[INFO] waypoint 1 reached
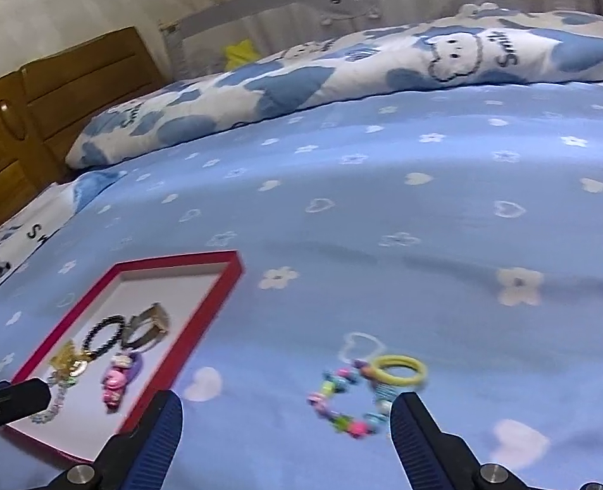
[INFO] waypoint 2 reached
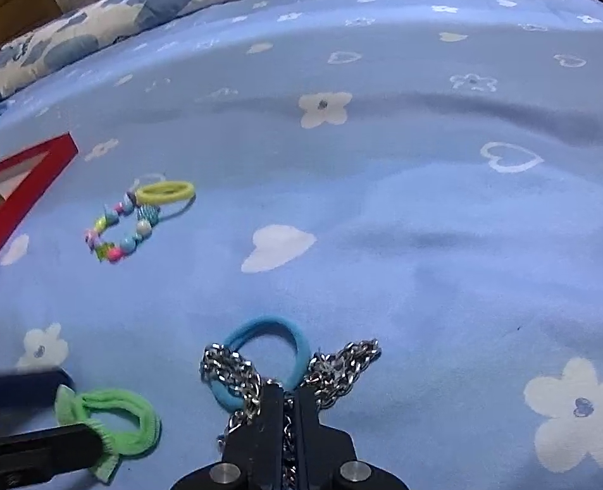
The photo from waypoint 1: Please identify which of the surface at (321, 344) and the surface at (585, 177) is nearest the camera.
The surface at (321, 344)
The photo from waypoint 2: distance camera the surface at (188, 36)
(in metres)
0.664 meters
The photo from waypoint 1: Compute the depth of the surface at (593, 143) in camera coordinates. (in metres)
0.483 meters
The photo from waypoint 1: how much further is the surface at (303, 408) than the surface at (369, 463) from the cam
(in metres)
0.053 meters
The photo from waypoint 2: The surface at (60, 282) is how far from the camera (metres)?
0.215 meters
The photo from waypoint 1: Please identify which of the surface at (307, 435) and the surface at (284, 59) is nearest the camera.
The surface at (307, 435)
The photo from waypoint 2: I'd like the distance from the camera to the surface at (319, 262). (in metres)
0.175 meters
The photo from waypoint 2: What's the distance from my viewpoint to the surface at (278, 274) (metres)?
0.175 meters
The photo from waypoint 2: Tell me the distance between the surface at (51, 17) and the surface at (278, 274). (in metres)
2.069 meters
